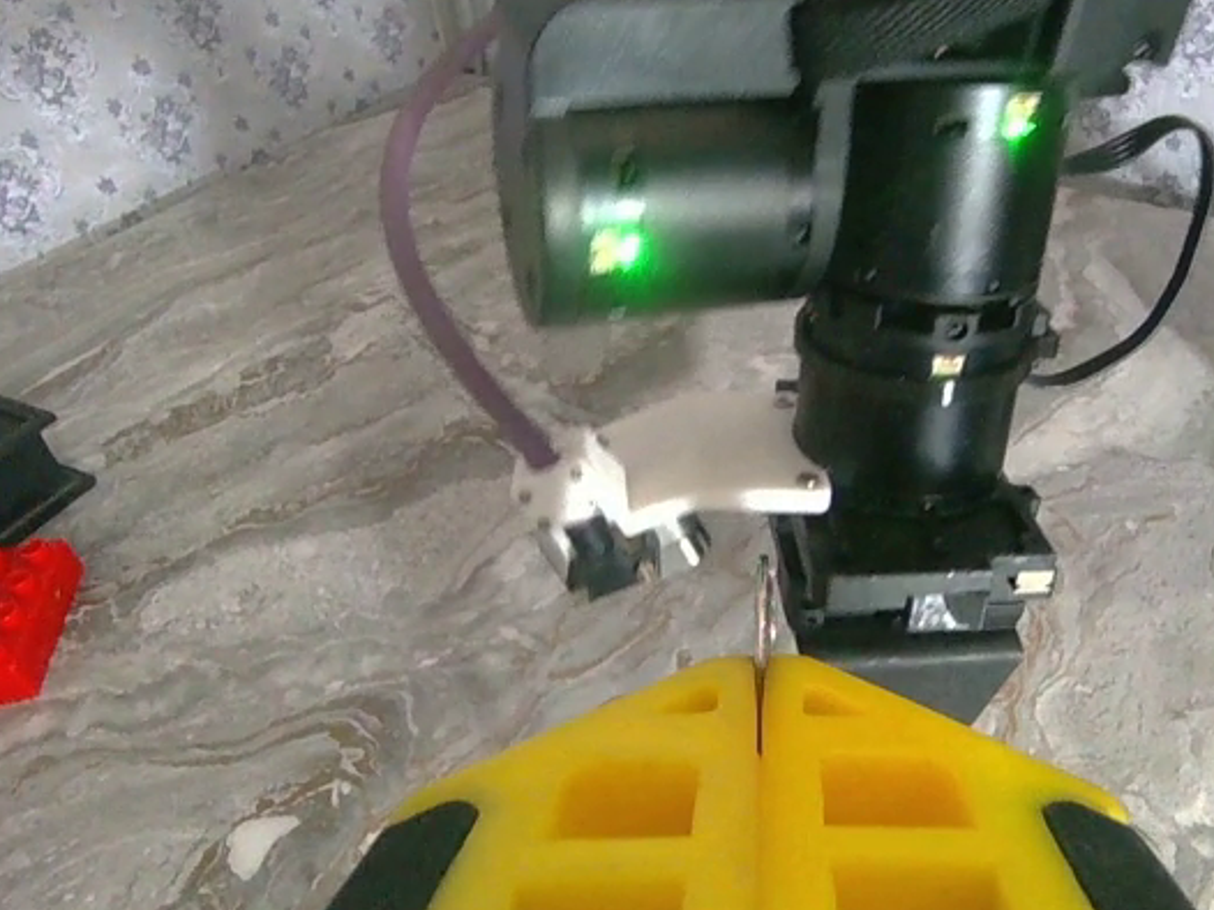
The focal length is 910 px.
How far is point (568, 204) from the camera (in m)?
0.158
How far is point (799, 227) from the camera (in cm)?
17.8
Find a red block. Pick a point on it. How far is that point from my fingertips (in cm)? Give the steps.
Where the fingertips would meet: at (755, 714), depth ≈ 9.3 cm
Red block: at (35, 573), depth ≈ 35.3 cm
Forward = object depth - fingertip depth = 35.3 - 9.3 = 26.0 cm
Right of the fingertips ≈ -28.0 cm
Down from the fingertips ≈ 4.4 cm
Distance = √(forward² + right² + down²) = √(26.0² + (-28.0)² + 4.4²) = 38.5 cm
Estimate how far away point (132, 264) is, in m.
0.572
